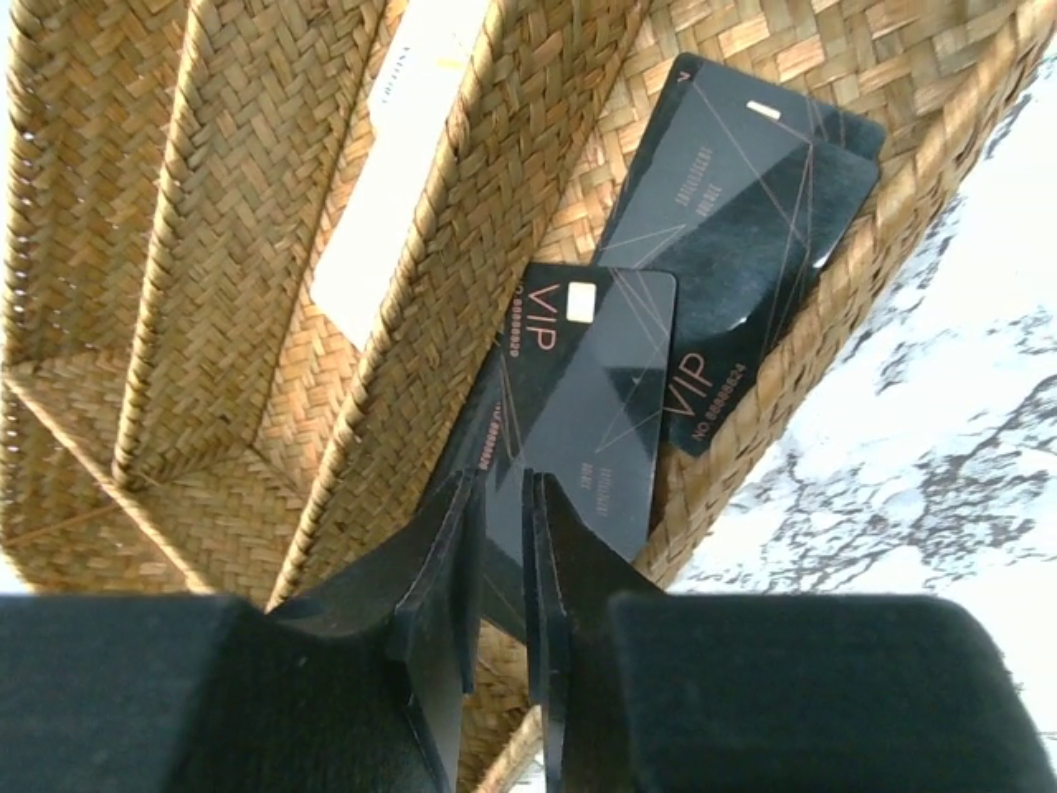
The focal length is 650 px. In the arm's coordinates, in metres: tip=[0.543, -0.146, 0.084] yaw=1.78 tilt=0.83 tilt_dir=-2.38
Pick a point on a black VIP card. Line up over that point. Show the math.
Black VIP card: pixel (595, 397)
Going straight down, the gripper lands at: (600, 438)
Error right in the picture ≈ -0.001 m
Error up in the picture ≈ 0.013 m
Picture right, in the arm's axes = (cos(yaw), sin(yaw)) = (cos(1.78), sin(1.78)) = (-0.208, 0.978)
Picture up, in the arm's axes = (-sin(yaw), cos(yaw)) = (-0.978, -0.208)
Move = error right · picture right + error up · picture up = -0.001 · (-0.208, 0.978) + 0.013 · (-0.978, -0.208) = (-0.013, -0.004) m
New position = tip + move = (0.543, -0.146) + (-0.013, -0.004) = (0.530, -0.150) m
Length of the move = √((-0.013)² + (-0.004)²) = 0.014 m
Lined up to begin with (within 0.02 m)? 0.014 < 0.02, so yes
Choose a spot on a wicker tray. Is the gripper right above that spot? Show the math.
Wicker tray: pixel (199, 331)
Going straight down, the gripper lands at: (600, 438)
Error right in the picture ≈ -0.134 m
Error up in the picture ≈ 0.030 m
Picture right, in the arm's axes = (cos(yaw), sin(yaw)) = (cos(1.78), sin(1.78)) = (-0.208, 0.978)
Picture up, in the arm's axes = (-sin(yaw), cos(yaw)) = (-0.978, -0.208)
Move = error right · picture right + error up · picture up = -0.134 · (-0.208, 0.978) + 0.030 · (-0.978, -0.208) = (-0.001, -0.137) m
New position = tip + move = (0.543, -0.146) + (-0.001, -0.137) = (0.542, -0.283) m
Length of the move = √((-0.001)² + (-0.137)²) = 0.137 m
Lined up (within 0.02 m)? 0.137 ≥ 0.02, so no
